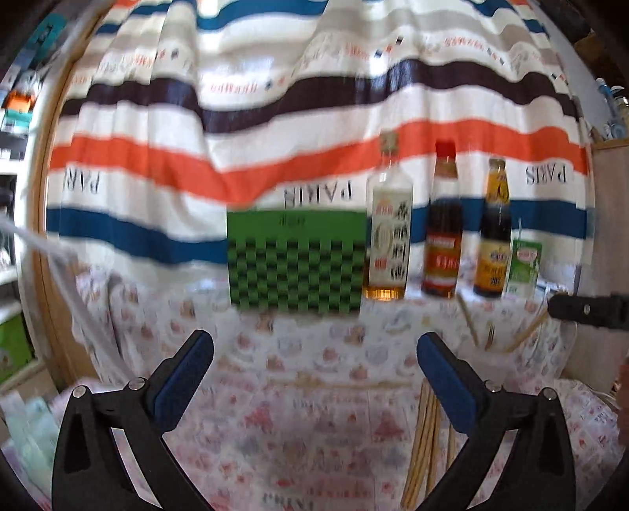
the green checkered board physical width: 7 inches
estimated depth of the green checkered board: 12 inches
